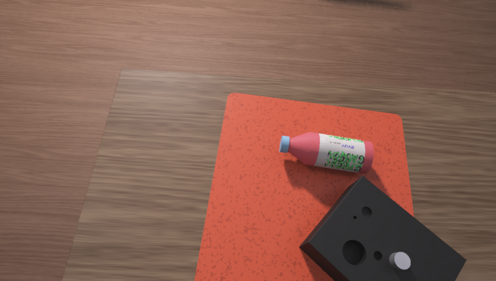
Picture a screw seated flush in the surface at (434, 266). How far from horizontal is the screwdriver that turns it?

90°

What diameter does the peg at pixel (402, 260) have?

2.3 centimeters

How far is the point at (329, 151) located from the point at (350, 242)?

14.7 centimeters

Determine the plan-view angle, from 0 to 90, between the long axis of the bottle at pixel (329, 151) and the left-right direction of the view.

9°

